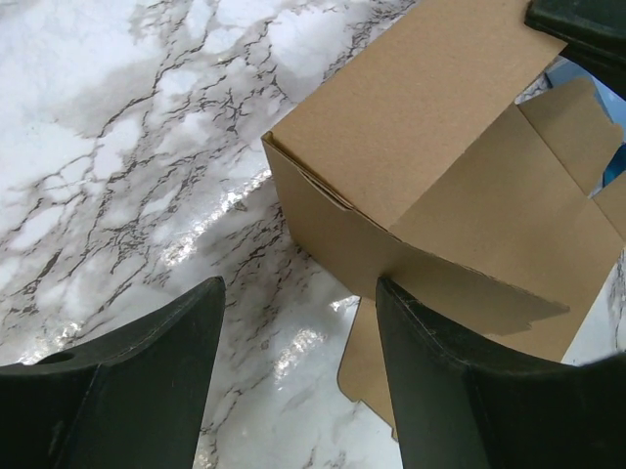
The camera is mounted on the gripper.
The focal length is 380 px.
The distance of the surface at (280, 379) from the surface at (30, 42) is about 193 millimetres.
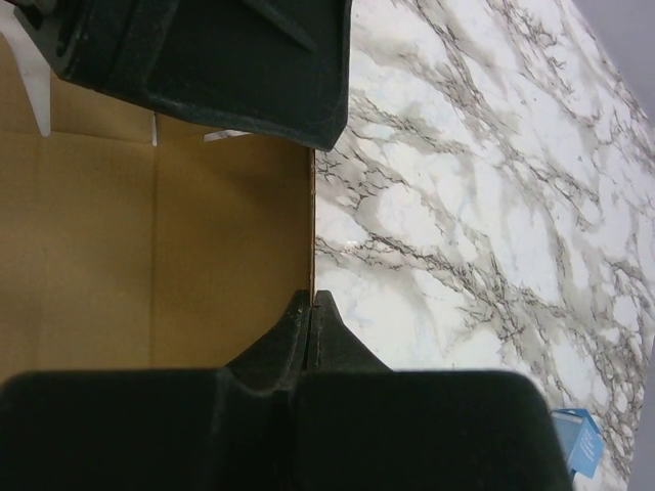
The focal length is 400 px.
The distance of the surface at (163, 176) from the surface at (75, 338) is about 89 millimetres.
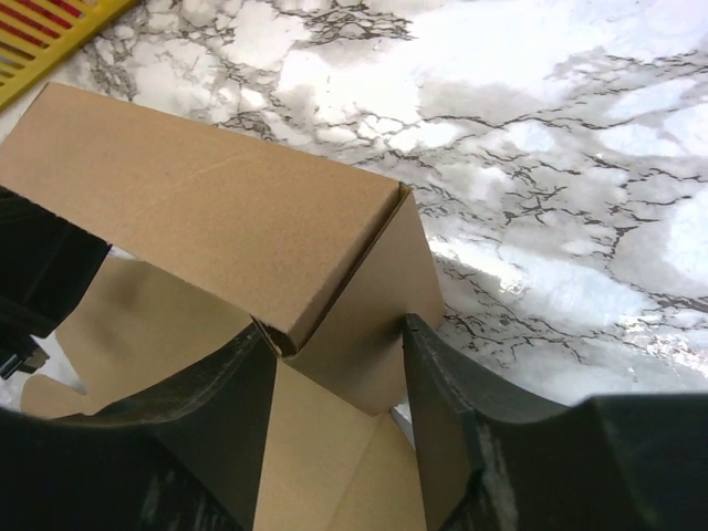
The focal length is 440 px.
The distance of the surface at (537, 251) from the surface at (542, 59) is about 85 millimetres.
